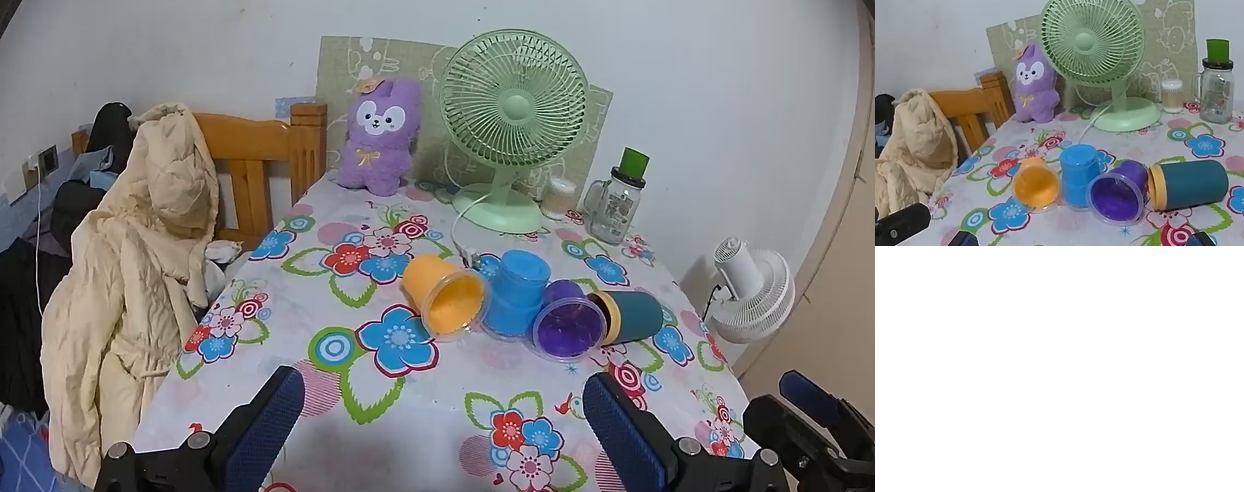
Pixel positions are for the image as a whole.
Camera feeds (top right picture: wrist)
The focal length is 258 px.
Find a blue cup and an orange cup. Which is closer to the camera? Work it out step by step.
Blue cup: at (1080, 179), depth ≈ 35.6 cm
Orange cup: at (1036, 185), depth ≈ 40.5 cm
Comparison: 35.6 < 40.5
Closer: blue cup
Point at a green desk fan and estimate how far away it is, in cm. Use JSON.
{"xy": [1096, 51], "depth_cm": 45.0}
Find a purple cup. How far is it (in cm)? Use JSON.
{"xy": [1119, 195], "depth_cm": 37.5}
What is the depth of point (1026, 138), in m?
0.628
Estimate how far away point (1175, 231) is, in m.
0.313
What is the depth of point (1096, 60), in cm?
46.3
